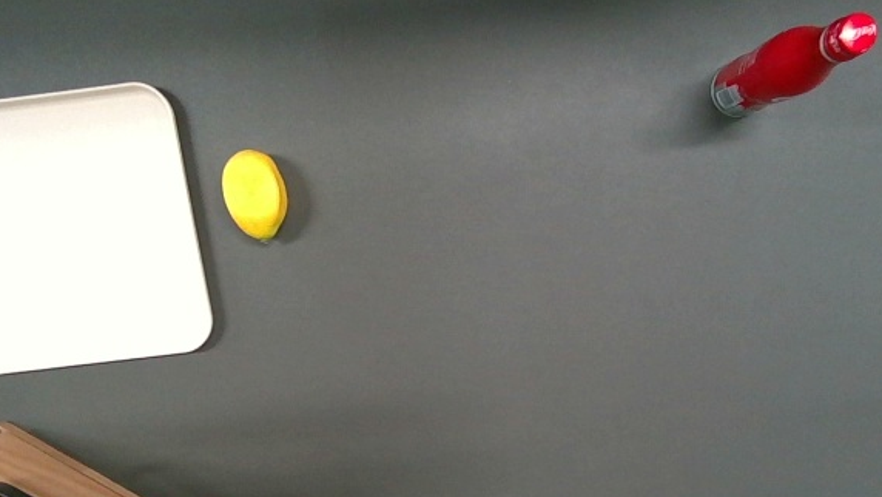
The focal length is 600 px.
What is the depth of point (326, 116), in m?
0.59
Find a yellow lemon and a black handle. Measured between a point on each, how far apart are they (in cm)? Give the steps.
Yellow lemon: pixel (253, 187), depth ~ 55.7 cm
Black handle: pixel (3, 491), depth ~ 51.7 cm
Gap in the image plane ~ 34.4 cm
Depth gap = 55.7 - 51.7 = 4.0 cm
Total distance = sqrt(gap in the image plane**2 + depth gap**2) = sqrt(34.4**2 + 4.0**2) = 34.6 cm
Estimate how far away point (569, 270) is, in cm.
61.3
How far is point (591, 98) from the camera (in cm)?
58.5
